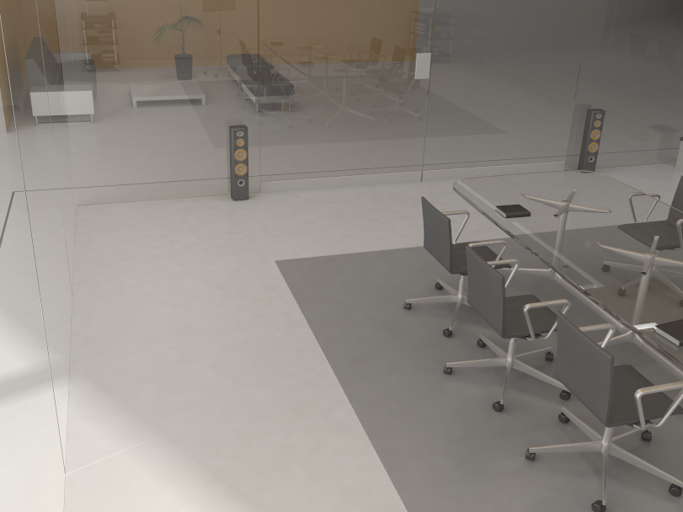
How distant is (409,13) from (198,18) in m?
1.99

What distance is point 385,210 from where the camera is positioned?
6987mm

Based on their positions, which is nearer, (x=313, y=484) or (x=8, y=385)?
(x=8, y=385)

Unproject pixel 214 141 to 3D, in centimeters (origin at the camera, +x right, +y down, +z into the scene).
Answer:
(-120, -107, 698)

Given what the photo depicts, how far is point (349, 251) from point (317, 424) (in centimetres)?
229

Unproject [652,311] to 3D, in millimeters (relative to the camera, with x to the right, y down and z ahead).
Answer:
(1579, 280, 3818)

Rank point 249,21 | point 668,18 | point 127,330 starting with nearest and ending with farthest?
1. point 127,330
2. point 249,21
3. point 668,18

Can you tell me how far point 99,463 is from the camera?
3.71 meters

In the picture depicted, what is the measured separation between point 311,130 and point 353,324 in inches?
109

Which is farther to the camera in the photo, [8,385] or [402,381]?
[402,381]

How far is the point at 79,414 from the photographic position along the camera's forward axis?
13.3ft

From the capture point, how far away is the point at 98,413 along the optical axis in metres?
4.07

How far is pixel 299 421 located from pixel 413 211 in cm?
333

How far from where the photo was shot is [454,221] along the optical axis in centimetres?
681

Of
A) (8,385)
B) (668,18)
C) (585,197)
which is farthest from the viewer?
(668,18)

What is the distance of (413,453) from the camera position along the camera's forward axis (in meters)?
3.85

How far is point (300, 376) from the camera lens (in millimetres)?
4452

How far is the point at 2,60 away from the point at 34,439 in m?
1.37

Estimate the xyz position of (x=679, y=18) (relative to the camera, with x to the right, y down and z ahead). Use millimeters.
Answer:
(3606, -2541, 7943)

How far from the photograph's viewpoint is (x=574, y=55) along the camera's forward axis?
774 cm

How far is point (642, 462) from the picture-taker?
145 inches

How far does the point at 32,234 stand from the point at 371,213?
4115 mm

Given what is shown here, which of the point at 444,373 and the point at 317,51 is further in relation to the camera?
the point at 317,51
